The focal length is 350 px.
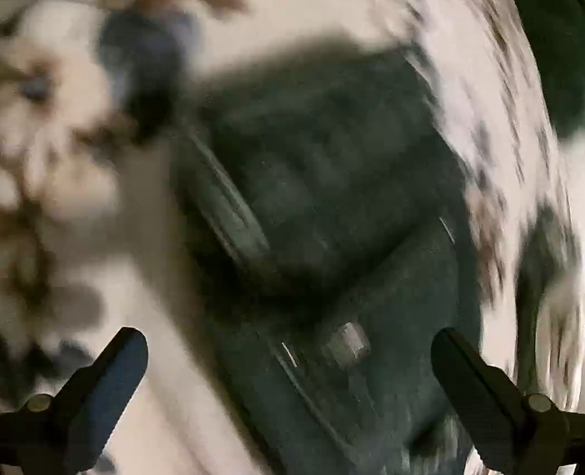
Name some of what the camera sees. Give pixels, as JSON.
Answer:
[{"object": "pants", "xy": [331, 206]}]

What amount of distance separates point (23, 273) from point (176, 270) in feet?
0.205

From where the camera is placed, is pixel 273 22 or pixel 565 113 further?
pixel 565 113

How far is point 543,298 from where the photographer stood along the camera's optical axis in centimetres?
39.3

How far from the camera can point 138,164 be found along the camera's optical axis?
0.402ft

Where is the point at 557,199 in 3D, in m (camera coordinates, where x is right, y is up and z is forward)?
(0.915, 0.123, 0.919)

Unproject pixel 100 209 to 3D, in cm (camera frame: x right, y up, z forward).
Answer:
(-7.2, 1.0, 11.4)

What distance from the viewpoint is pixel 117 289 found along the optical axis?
0.388ft

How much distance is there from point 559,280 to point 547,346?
10.3 centimetres

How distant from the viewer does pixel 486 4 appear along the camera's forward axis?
0.470 m

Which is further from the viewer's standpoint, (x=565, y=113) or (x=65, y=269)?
(x=565, y=113)

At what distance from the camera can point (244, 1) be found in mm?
152

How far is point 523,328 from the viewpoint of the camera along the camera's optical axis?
1.463ft

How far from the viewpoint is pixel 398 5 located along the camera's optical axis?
24.8cm

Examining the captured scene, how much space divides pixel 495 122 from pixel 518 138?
0.157 meters

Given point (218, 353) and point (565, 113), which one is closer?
point (218, 353)

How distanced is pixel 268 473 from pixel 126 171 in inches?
6.87

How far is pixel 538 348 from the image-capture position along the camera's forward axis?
1.364 feet
